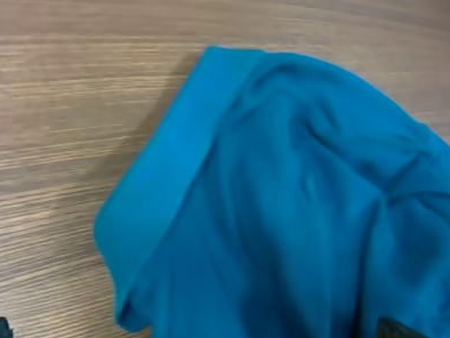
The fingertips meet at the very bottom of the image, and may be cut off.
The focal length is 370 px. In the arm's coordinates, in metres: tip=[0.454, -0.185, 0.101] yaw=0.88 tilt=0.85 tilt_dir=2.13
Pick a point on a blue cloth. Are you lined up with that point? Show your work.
Blue cloth: at (234, 276)
Spot straight below the gripper: (121, 334)
Gap right in the image: about 0.063 m
Gap up in the image: about 0.034 m
Image right, in the arm's axes = (cos(yaw), sin(yaw)) = (cos(0.88), sin(0.88)) = (0.637, 0.771)
Image up, in the arm's axes = (-sin(yaw), cos(yaw)) = (-0.771, 0.637)
Move = gap right * image right + gap up * image up = 0.063 * (0.637, 0.771) + 0.034 * (-0.771, 0.637) = (0.014, 0.070) m
New position = tip + move = (0.454, -0.185) + (0.014, 0.070) = (0.468, -0.115) m
Length of the move = sqrt(0.014^2 + 0.070^2) = 0.071 m
Lined up (within 0.02 m)? 0.071 >= 0.02, so no
